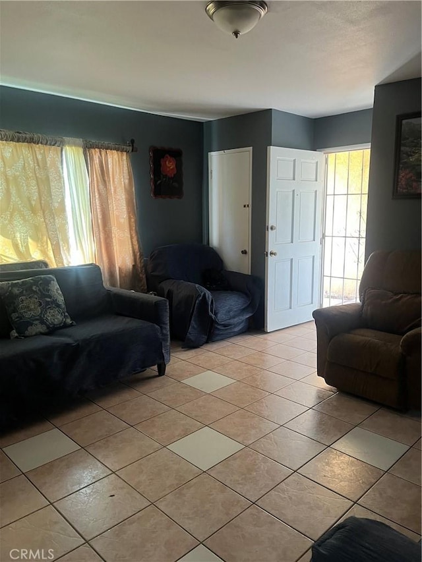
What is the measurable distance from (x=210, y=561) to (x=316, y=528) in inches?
19.1

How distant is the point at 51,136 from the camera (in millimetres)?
3750

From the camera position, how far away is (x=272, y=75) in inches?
125

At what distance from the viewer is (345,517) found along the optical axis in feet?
6.00

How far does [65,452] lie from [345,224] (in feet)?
14.4

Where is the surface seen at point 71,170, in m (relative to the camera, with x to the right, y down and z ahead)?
(-1.32, -1.05, 3.93)

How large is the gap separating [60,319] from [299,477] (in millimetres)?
1960

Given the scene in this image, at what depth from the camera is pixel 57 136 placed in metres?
3.79

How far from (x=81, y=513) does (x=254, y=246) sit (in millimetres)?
3300

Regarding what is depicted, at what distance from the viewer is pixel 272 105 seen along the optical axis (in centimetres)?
415

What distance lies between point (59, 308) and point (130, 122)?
7.42 feet

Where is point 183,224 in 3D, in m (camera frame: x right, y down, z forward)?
(-0.33, -0.68, 5.02)

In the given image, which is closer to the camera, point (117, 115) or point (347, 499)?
point (347, 499)

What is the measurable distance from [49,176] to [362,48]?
2.70m

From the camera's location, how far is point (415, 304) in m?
3.01

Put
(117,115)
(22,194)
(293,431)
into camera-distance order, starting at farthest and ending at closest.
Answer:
(117,115) > (22,194) > (293,431)

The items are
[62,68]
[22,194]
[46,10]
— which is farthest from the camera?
[22,194]

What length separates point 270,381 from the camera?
10.8 feet

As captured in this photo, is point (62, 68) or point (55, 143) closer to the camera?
point (62, 68)

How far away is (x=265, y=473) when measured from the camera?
2146 millimetres

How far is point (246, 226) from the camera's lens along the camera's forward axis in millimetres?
4691

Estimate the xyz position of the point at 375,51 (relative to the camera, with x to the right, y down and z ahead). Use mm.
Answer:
(1069, -1491, 2701)

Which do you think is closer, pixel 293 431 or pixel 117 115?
pixel 293 431
